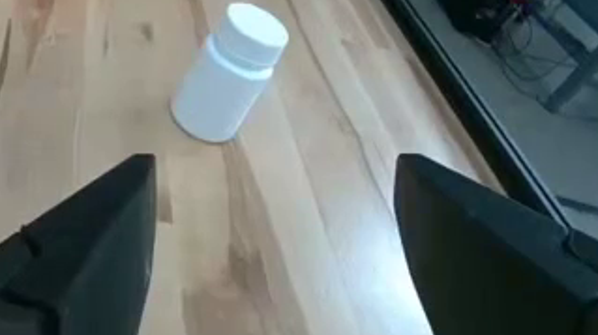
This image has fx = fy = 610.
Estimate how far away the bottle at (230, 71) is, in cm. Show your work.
Physical span ~ 7.7 cm
Edge pixels: (194, 135), (265, 11)
Apparent span = sqrt((265 - 194)**2 + (135 - 11)**2) = 143 px
Distance from the camera = focal length * physical span / apparent span = 610 * 7.7 / 143 = 32.8 cm
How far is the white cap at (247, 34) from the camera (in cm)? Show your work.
Physical span ~ 3.3 cm
Edge pixels: (222, 21), (280, 52)
Apparent span = sqrt((280 - 222)**2 + (52 - 21)**2) = 66 px
Distance from the camera = focal length * physical span / apparent span = 610 * 3.3 / 66 = 30.5 cm
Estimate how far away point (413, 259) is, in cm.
10.1
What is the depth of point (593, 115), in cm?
327.8
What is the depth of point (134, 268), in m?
0.087
